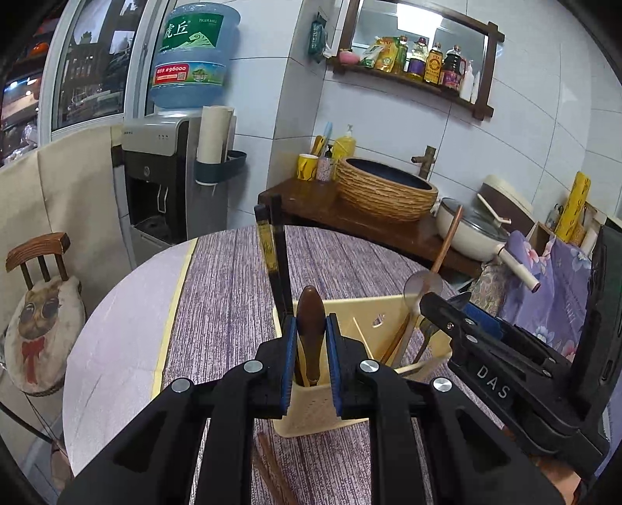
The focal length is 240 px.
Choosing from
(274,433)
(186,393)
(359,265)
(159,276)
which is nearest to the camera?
(186,393)

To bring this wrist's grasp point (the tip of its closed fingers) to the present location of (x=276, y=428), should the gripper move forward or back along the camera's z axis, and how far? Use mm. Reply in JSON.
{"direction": "forward", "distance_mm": 77}

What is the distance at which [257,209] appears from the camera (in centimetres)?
12.6

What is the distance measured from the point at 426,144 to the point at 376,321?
100.9cm

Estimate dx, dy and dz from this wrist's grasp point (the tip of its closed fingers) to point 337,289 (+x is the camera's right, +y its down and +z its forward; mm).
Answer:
(48, 18, 304)

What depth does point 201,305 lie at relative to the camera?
0.338 m

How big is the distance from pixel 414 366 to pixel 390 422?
0.111 m

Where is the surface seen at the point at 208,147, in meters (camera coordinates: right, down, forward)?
(-0.286, -0.315, 0.564)

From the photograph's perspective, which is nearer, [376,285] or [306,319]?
[306,319]

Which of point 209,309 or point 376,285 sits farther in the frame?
point 376,285

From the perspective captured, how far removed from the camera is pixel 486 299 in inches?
26.04

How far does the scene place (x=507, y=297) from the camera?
58.7 centimetres

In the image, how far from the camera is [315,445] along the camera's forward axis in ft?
0.675

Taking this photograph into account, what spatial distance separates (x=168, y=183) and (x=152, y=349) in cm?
53.4

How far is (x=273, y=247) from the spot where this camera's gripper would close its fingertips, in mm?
49

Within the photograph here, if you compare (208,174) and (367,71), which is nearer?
(208,174)

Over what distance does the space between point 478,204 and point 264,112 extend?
901 mm

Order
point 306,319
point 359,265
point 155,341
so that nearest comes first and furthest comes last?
1. point 306,319
2. point 155,341
3. point 359,265

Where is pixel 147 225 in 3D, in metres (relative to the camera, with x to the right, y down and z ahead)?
(-0.635, -0.137, 0.759)

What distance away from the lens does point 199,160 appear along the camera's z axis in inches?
23.18

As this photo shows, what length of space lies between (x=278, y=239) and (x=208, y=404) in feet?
0.325

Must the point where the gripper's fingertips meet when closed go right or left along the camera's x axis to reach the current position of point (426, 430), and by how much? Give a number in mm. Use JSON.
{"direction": "right", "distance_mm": 37}

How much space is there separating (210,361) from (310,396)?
0.195m

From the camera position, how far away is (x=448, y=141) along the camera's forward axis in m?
0.850

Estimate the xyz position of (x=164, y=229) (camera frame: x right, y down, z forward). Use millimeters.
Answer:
(-547, -115, 759)

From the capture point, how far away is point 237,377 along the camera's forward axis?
0.072 m

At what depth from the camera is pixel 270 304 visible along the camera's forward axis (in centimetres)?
36.8
